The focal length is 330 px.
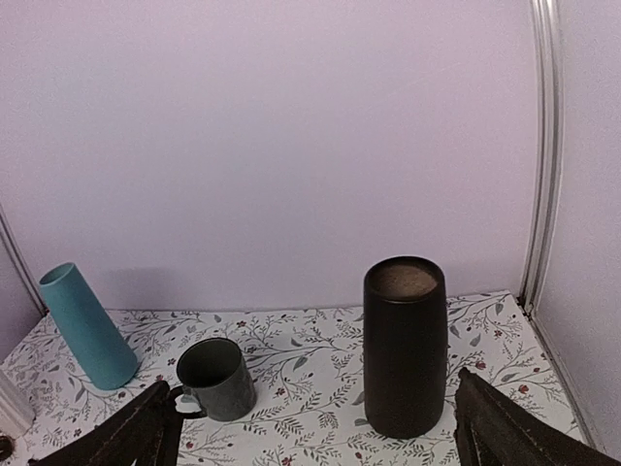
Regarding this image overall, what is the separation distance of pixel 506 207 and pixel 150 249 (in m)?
0.634

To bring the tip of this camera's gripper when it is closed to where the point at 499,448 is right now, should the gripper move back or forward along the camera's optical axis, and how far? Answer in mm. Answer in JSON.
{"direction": "back", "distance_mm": 27}

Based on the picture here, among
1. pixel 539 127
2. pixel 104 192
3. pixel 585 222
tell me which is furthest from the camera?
pixel 104 192

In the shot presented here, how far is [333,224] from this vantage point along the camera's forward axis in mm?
517

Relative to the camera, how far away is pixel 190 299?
0.624 metres

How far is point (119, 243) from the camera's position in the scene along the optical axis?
587mm

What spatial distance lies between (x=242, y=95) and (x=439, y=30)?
0.294 metres

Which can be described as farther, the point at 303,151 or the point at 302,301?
the point at 302,301

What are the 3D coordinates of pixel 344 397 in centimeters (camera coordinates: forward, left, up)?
(40.5, -4.4, -22.3)

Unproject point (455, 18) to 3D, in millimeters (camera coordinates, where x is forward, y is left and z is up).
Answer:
(361, -197, 291)

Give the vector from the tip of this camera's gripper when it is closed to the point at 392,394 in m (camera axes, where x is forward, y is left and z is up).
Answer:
(0.206, -0.080, -0.112)

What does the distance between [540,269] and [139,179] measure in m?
0.715

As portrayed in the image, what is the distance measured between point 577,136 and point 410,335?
366 mm

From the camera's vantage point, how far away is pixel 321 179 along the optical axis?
1.598ft

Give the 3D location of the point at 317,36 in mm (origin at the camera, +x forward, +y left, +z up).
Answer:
(398, -8, 264)

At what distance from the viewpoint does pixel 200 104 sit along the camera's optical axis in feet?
1.497

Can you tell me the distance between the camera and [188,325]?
1.950 ft

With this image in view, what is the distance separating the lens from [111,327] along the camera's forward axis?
45.2cm

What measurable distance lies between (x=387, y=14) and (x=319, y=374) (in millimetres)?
513

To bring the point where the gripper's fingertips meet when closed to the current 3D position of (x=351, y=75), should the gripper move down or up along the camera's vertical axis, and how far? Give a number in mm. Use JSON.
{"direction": "up", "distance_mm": 265}

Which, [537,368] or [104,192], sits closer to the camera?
[537,368]

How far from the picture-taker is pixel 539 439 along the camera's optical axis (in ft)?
0.172

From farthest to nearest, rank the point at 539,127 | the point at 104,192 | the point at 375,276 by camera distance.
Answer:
the point at 104,192
the point at 539,127
the point at 375,276

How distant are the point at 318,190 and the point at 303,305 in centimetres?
22.1

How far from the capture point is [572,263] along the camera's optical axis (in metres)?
0.386

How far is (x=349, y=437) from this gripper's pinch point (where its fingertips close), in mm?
324

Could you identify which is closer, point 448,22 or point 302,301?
point 448,22
